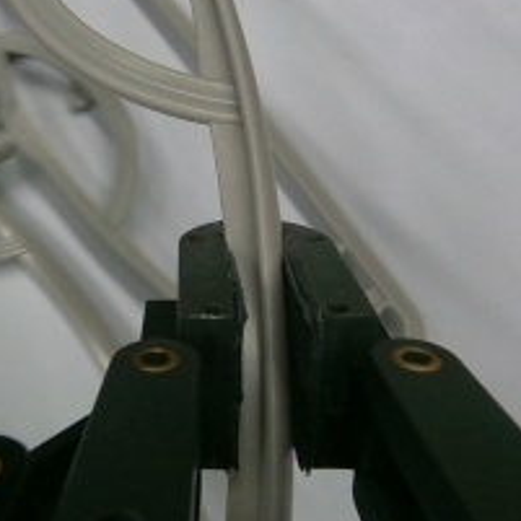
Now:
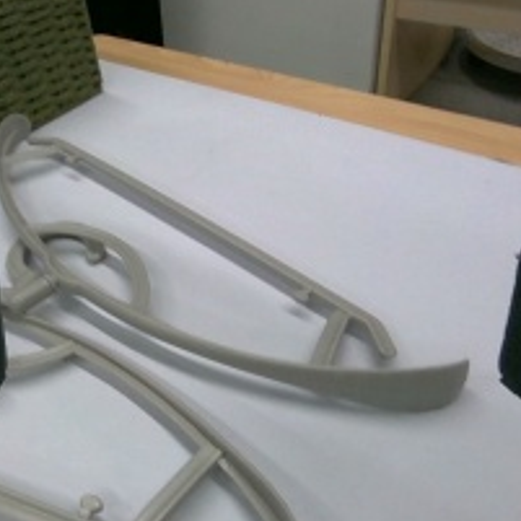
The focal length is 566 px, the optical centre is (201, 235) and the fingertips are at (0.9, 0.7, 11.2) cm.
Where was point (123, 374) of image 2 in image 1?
[70, 302]
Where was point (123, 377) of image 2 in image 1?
[69, 306]
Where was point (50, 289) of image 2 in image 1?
[5, 153]
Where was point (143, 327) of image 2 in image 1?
[114, 243]
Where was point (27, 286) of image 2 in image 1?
out of view
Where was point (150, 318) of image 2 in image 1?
[118, 239]
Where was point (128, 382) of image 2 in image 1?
[74, 315]
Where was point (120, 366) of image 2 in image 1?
[73, 288]
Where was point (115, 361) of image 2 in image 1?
[70, 277]
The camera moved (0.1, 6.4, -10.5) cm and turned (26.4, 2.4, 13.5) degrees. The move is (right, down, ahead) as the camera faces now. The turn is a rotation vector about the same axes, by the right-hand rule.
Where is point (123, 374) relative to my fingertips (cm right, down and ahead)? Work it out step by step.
Match in image 1: (70, 302)
Lens distortion: small
Without the rotation = (70, 302) rotated by (-26.4, -2.4, -13.5) degrees = (74, 647)
Parallax in y = 647 − 374 = 273 px
Pixels from centre = 647 − 235 = 412 px
Depth = (focal length × move down − pixels from centre × move ahead) ÷ parallax = (566 × 6.4 − 412 × (-10.5)) ÷ 273 = (3622.4 − (-4326)) ÷ 273 = 7948.4 ÷ 273 = 29.1 cm
Right of the camera = (x − centre x) × depth ÷ focal length = (123 − 201) × 29.1 ÷ 566 = -4.0 cm
Down from the camera = (y − centre y) × depth ÷ focal length = (374 − 235) × 29.1 ÷ 566 = 7.1 cm
From the fingertips = (right, down, depth) − fingertips = (-4.0, 7.1, 29.1) − (0.9, 0.7, 11.2) = (-4.9, 6.4, 17.9) cm
Between the fingers? no
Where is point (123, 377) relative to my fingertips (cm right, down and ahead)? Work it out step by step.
Match in image 1: (69, 306)
Lens distortion: small
Without the rotation = (69, 306) rotated by (-26.4, -2.4, -13.5) degrees = (74, 653)
Parallax in y = 653 − 377 = 276 px
Pixels from centre = 653 − 235 = 418 px
Depth = (focal length × move down − pixels from centre × move ahead) ÷ parallax = (566 × 6.4 − 418 × (-10.5)) ÷ 276 = (3622.4 − (-4389)) ÷ 276 = 8011.4 ÷ 276 = 29.0 cm
Right of the camera = (x − centre x) × depth ÷ focal length = (123 − 201) × 29.0 ÷ 566 = -4.0 cm
Down from the camera = (y − centre y) × depth ÷ focal length = (377 − 235) × 29.0 ÷ 566 = 7.3 cm
From the fingertips = (right, down, depth) − fingertips = (-4.0, 7.3, 29.0) − (0.9, 0.7, 11.2) = (-4.9, 6.6, 17.8) cm
Between the fingers? no
